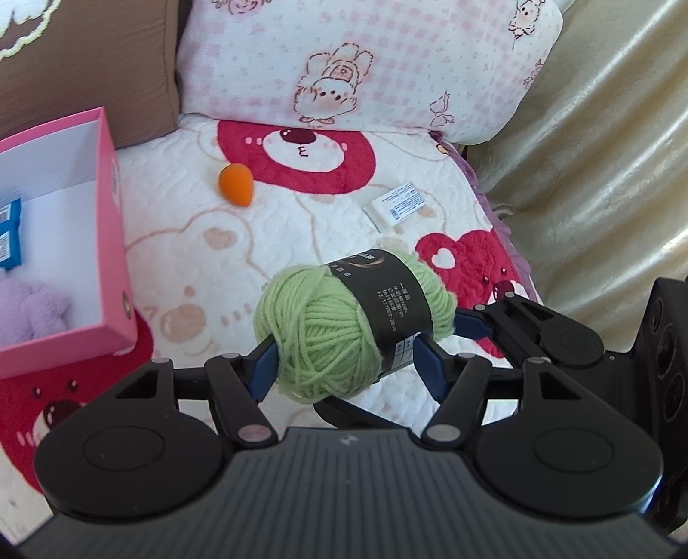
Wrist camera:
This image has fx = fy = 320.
What distance is the orange egg-shaped sponge at (234, 183) from the camera at?
roughly 32.9 centimetres
ok so the small white labelled packet at (398, 204) and the green yarn ball at (340, 327), which one is further away from the camera in this shot
the small white labelled packet
What's the small white labelled packet at (398, 204)'s width?
roughly 4.4 centimetres
Depth comparison between the open pink box at (112, 224) and the pink check pillow at (366, 60): which is farther?
the pink check pillow
